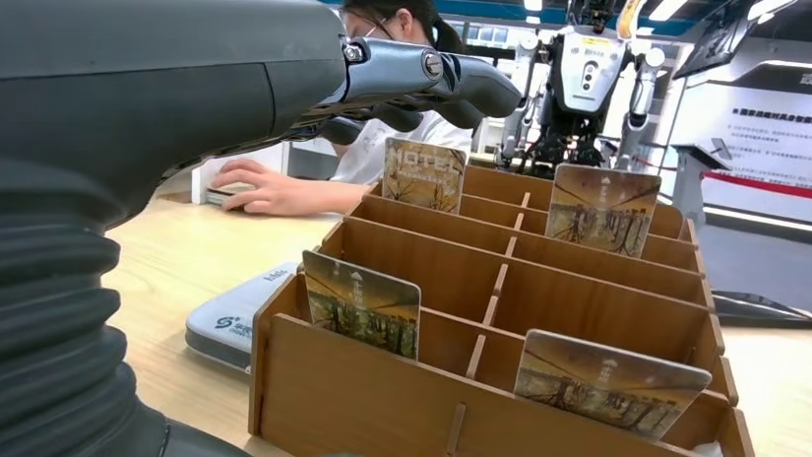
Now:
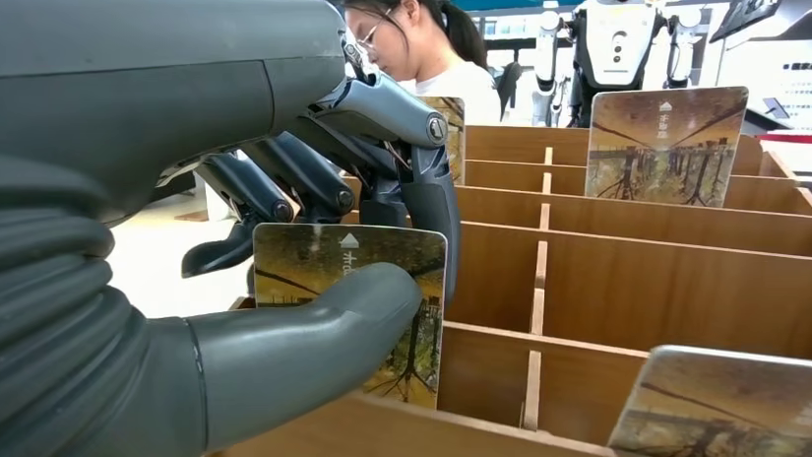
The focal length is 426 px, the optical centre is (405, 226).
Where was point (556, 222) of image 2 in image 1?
[519, 250]
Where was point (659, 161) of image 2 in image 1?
[599, 217]
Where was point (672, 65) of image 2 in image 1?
[635, 99]
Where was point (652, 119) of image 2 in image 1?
[596, 187]
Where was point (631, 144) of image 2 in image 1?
[580, 202]
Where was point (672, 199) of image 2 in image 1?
[606, 246]
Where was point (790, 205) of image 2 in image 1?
[688, 262]
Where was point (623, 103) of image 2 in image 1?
[576, 174]
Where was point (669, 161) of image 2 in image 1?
[606, 218]
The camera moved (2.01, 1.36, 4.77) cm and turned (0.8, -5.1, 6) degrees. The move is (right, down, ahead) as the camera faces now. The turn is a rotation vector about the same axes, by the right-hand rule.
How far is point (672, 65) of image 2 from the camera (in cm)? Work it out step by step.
Match in image 1: (635, 99)
Lens distortion: small
With the camera's turn undone = (635, 99) rotated by (-0.8, 5.1, -6) degrees = (670, 72)
Shift in y = 72 - 65 = 7 px, too small to triangulate
Estimated depth ≈ 172.7 cm
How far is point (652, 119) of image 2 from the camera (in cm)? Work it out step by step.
Match in image 1: (596, 187)
Lens distortion: small
With the camera's turn undone = (596, 187) rotated by (-0.8, 5.1, -6) degrees = (638, 169)
Shift in y = 169 - 119 = 50 px
Pixels from centre = 169 - 226 = -57 px
Depth = (focal length * move down - pixels from centre * move ahead) / shift = (426 * 1.36 - (-57) * 4.77) / 50 = (579.36 - (-271.89)) / 50 = 851.25 / 50 = 17.0 cm
